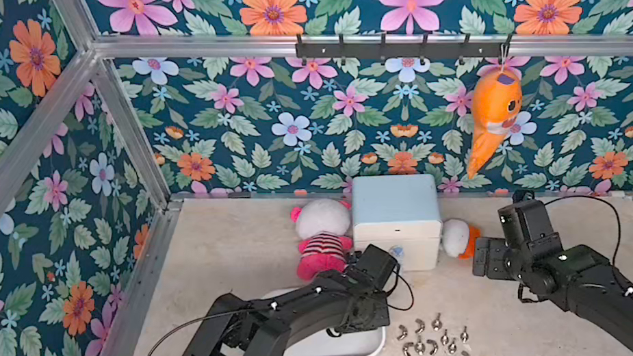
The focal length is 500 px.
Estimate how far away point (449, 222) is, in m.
1.114
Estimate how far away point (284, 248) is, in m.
1.128
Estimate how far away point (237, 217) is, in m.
1.191
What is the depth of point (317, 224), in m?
1.087
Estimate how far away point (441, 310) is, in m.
1.035
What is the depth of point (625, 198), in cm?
123.0
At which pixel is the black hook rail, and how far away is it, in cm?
(466, 51), 93.4 cm
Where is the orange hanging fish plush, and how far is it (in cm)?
(498, 89), 93.5 cm
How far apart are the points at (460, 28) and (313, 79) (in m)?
0.307
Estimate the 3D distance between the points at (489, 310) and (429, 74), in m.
0.497
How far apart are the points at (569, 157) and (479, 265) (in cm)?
51.2
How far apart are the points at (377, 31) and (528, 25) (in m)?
0.283
